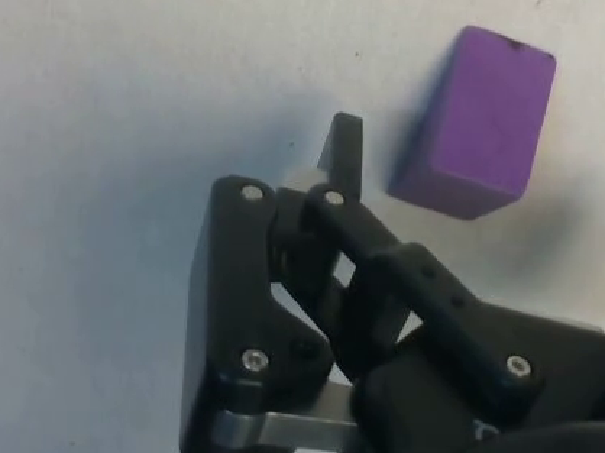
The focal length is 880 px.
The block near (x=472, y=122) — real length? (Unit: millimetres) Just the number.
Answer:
56
